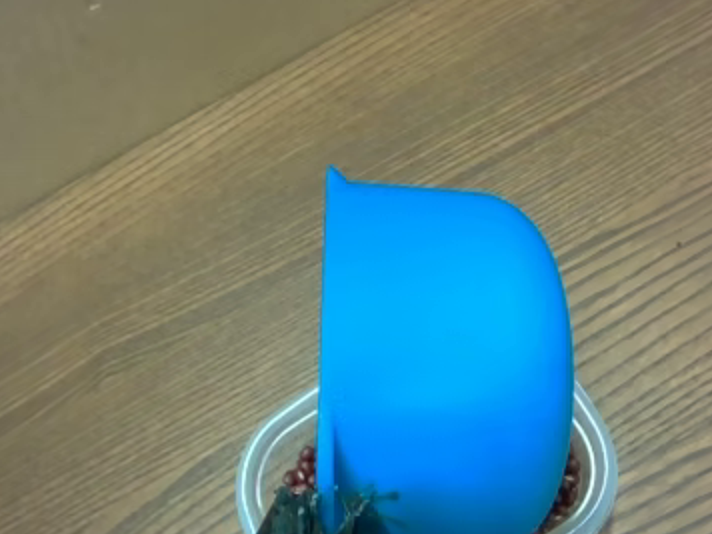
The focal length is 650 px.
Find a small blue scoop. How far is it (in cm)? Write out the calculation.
Location: (447, 343)
Endpoints: (320, 362), (572, 370)
Span in pixels = sqrt((572 - 320)^2 + (370 - 362)^2) = 252 px
Physical span ≈ 4.1 cm
Distance = focal length * physical span / span in pixels = 650 * 4.1 / 252 = 10.6 cm
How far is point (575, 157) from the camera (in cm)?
41.3
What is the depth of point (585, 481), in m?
0.272
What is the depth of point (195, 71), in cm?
47.6
